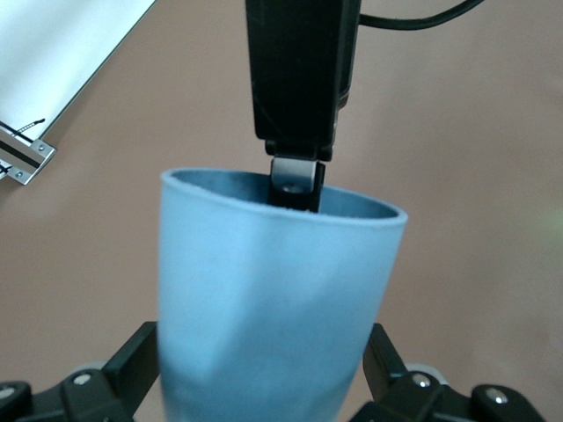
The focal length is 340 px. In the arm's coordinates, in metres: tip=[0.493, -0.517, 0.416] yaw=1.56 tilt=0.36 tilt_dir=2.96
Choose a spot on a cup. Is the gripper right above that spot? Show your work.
Cup: pixel (272, 299)
Spot straight below the gripper: (262, 343)
Gap right in the picture ≈ 0.004 m
Gap up in the picture ≈ 0.019 m
Picture right, in the arm's axes = (cos(yaw), sin(yaw)) = (cos(1.56), sin(1.56)) = (0.011, 1.000)
Picture up, in the arm's axes = (-sin(yaw), cos(yaw)) = (-1.000, 0.011)
Move = gap right × picture right + gap up × picture up = 0.004 × (0.011, 1.000) + 0.019 × (-1.000, 0.011) = (-0.019, 0.004) m
New position = tip + move = (0.493, -0.517) + (-0.019, 0.004) = (0.474, -0.513) m
Distance to move = √((-0.019)² + 0.004²) = 0.019 m
Lined up (within 0.02 m)? 0.019 < 0.02, so yes
